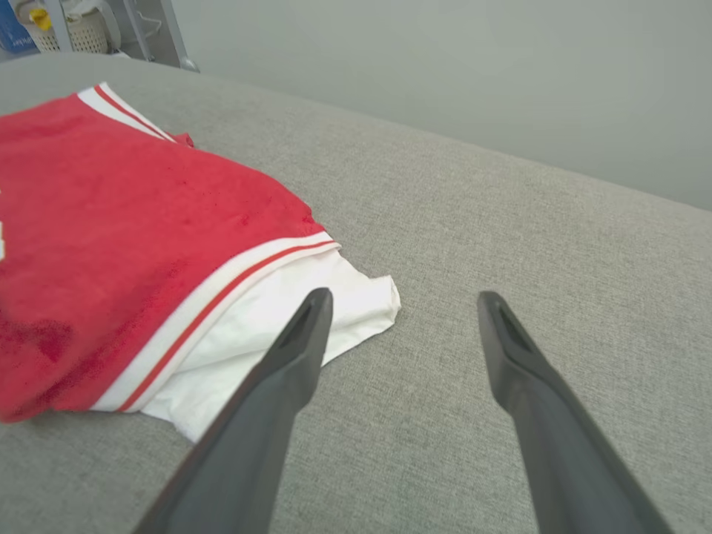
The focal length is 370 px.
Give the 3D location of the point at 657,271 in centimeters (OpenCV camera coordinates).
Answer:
(20.7, 0.3, 23.0)

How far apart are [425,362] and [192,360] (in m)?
0.111

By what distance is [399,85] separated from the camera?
52.6 cm

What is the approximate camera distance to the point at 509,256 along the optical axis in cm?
23.2

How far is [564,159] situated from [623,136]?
73 mm

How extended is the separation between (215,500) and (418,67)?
54.7cm

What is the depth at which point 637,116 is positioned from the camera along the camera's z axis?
15.72 inches

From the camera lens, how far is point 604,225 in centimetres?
26.2

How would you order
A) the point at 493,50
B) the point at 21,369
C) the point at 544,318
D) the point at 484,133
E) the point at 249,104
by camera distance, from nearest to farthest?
the point at 21,369
the point at 544,318
the point at 249,104
the point at 493,50
the point at 484,133

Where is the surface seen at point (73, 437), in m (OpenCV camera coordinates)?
(-0.125, 0.076, 0.168)

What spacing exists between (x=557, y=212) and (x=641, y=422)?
0.520 feet

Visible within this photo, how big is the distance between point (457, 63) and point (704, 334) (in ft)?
1.363

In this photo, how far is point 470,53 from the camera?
44.7 cm

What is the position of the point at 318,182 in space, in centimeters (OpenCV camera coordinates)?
(-2.8, -6.3, 27.6)

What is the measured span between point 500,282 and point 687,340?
11.5 centimetres

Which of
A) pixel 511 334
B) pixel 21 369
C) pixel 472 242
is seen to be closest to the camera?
pixel 511 334

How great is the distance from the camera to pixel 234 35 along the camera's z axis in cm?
61.0

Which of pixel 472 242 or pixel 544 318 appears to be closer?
pixel 544 318

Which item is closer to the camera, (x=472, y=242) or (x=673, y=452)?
(x=673, y=452)

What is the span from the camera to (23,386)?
0.504ft

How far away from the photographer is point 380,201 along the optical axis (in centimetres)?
26.4

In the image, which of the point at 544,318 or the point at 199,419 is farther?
the point at 544,318

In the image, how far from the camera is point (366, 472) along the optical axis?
15.6 centimetres
